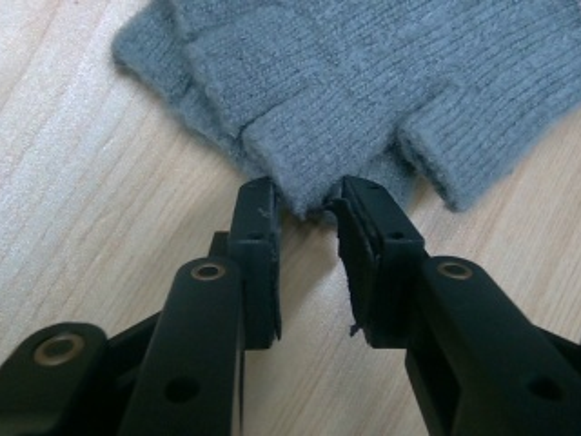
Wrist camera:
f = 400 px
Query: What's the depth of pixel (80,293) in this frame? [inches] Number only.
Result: 3.9
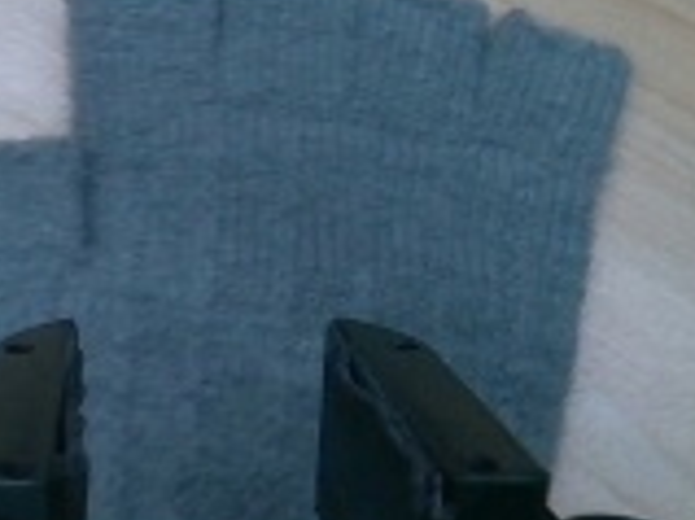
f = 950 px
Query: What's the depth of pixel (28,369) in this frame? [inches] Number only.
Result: 3.4
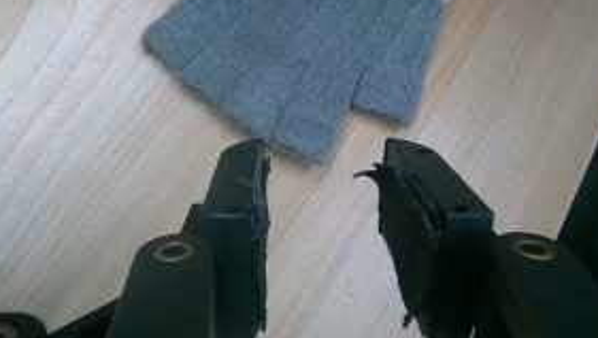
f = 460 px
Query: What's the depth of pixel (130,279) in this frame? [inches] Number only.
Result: 2.7
